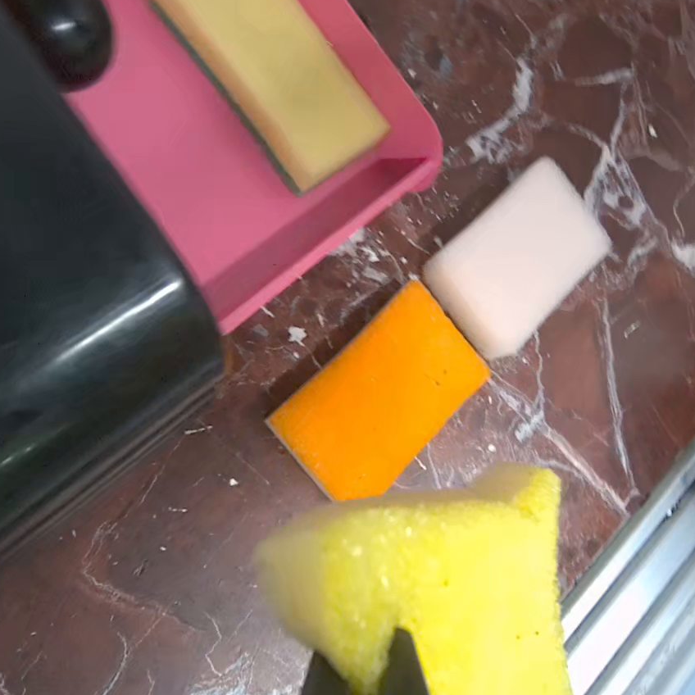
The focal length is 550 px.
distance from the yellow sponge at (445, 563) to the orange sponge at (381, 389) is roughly 8 inches
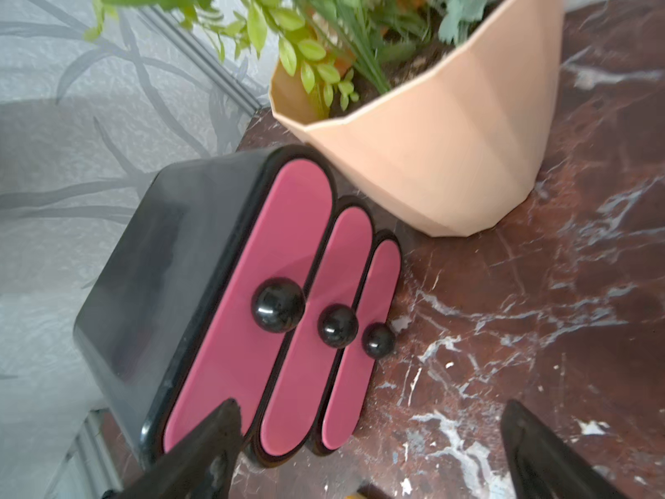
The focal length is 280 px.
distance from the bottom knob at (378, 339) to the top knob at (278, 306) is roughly 4 inches
